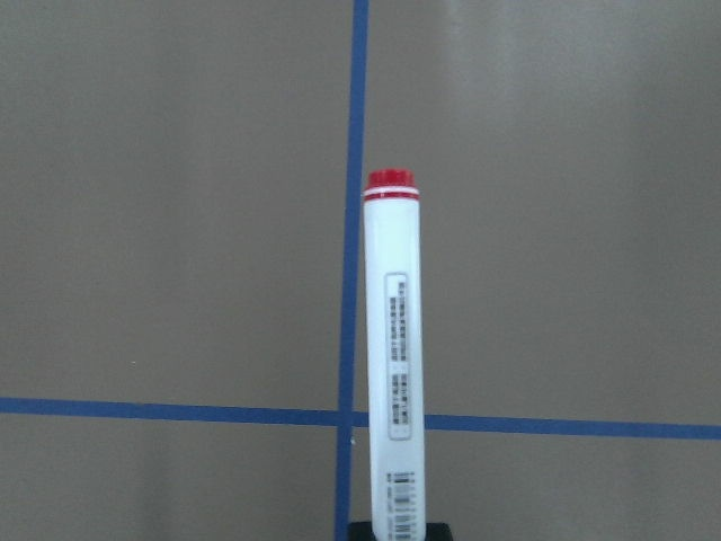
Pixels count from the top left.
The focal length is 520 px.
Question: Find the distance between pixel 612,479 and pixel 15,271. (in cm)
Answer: 41.9

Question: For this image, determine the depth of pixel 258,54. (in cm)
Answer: 34.8

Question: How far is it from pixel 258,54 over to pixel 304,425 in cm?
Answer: 24.8

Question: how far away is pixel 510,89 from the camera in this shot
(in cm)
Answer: 35.5

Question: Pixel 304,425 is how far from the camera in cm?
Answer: 34.5

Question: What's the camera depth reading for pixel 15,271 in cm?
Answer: 33.7

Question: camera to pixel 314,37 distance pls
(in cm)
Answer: 35.0

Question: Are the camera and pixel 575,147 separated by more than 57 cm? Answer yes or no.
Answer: no

